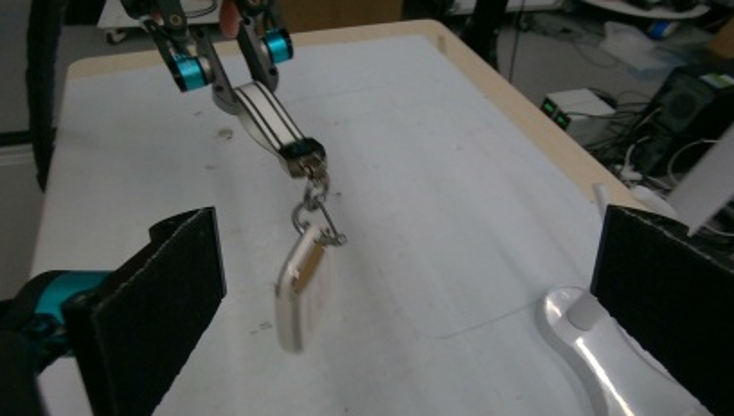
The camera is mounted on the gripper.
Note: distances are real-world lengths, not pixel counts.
the point at <416, 38> / the point at <76, 267> distance - 556 millimeters
the point at <304, 47> range from camera - 585 millimeters
the point at <326, 76> depth (from camera) - 533 millimeters
the point at <650, 182> / the point at <436, 175> distance - 1315 millimeters
the point at <76, 267> distance from lens - 309 millimeters
the point at <416, 38> distance from viewpoint - 635 millimeters
depth at the point at <71, 386> - 251 millimeters
